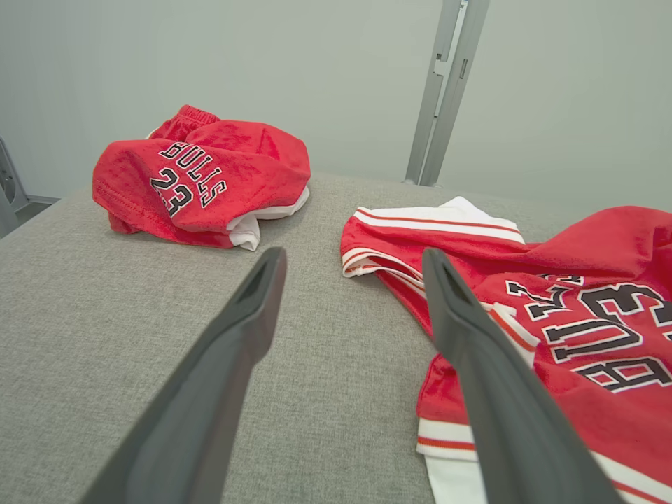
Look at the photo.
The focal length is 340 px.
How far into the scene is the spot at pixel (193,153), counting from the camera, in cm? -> Approximately 28.3 centimetres.
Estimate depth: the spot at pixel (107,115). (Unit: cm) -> The depth is 74.3 centimetres.
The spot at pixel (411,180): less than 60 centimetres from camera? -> no
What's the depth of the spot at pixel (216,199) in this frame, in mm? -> Its depth is about 282 millimetres.
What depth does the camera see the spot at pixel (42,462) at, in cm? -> About 16.9 centimetres from the camera.
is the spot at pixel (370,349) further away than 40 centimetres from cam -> no
